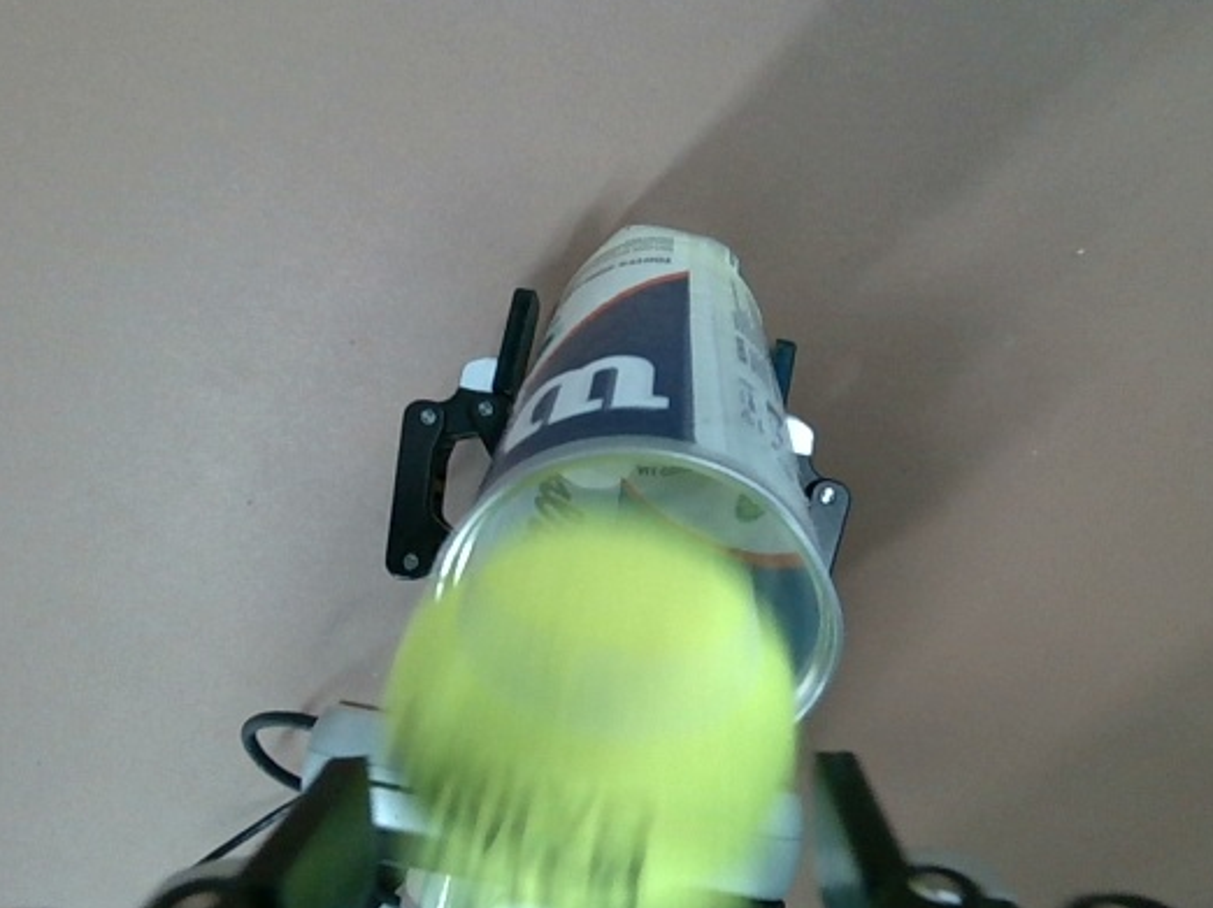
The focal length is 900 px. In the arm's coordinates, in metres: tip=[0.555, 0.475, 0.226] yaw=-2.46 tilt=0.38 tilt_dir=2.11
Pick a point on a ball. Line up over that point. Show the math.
Ball: at (603, 707)
Going straight down, the gripper lands at: (592, 781)
Offset right in the image: about 0.003 m
Offset up in the image: about 0.028 m
Image right, in the arm's axes = (cos(yaw), sin(yaw)) = (cos(-2.46), sin(-2.46)) = (-0.777, -0.630)
Image up, in the arm's axes = (-sin(yaw), cos(yaw)) = (0.630, -0.777)
Move = offset right * image right + offset up * image up = 0.003 * (-0.777, -0.630) + 0.028 * (0.630, -0.777) = (0.015, -0.024) m
Goal = tip + move = (0.555, 0.475) + (0.015, -0.024) = (0.570, 0.451) m
Distance to move = sqrt(0.015^2 + (-0.024)^2) = 0.028 m
Lined up already (within 0.02 m)? 0.028 >= 0.02, so no
